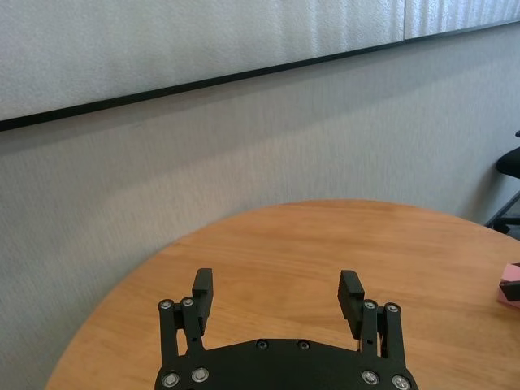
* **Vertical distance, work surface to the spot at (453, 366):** 0.000 meters
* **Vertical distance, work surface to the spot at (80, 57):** 0.302 meters
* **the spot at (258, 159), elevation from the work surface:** 0.084 meters
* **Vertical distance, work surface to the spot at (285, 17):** 0.322 meters
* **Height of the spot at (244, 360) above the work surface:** 0.187 meters
